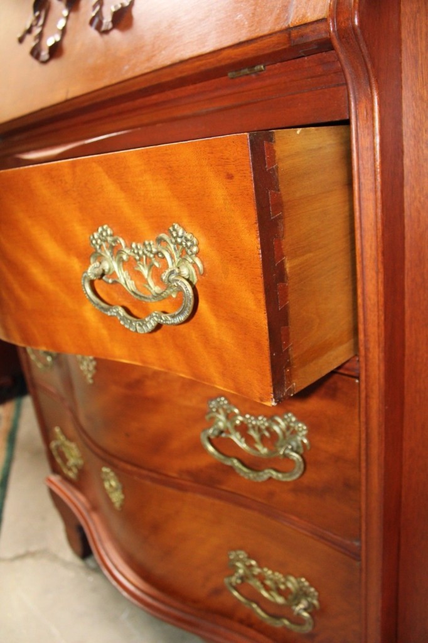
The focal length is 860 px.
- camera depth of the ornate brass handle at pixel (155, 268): 723 mm
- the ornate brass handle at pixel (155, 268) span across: 96 mm
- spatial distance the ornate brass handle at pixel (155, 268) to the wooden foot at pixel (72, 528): 785 mm
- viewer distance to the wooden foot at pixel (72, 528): 1387 mm
